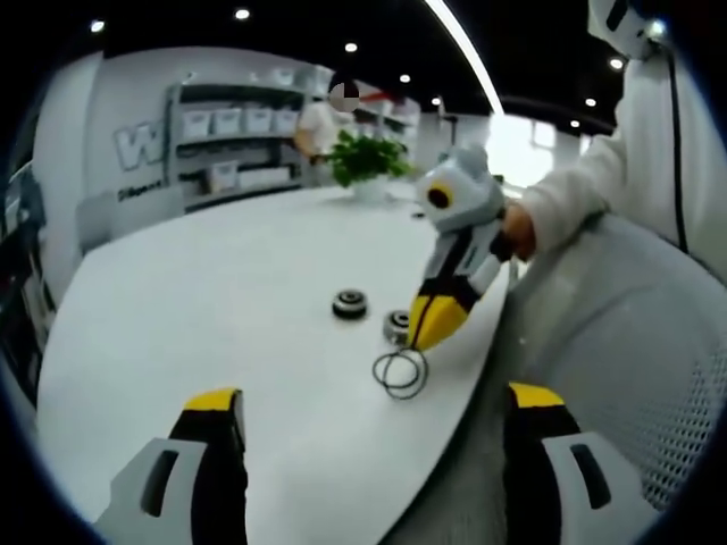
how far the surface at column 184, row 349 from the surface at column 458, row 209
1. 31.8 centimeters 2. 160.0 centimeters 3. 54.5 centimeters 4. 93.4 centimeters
1
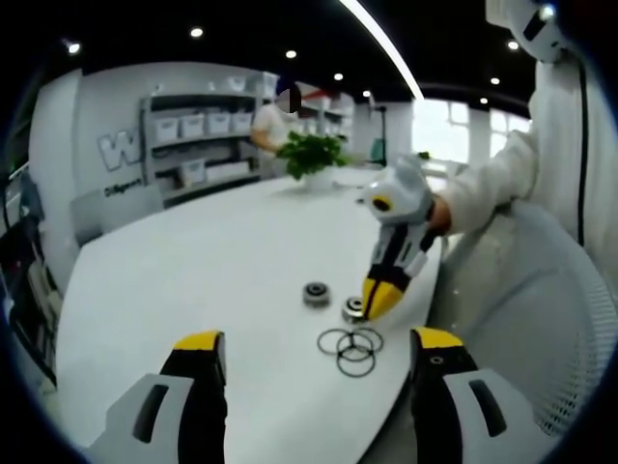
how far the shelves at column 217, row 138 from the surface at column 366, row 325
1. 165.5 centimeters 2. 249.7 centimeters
2
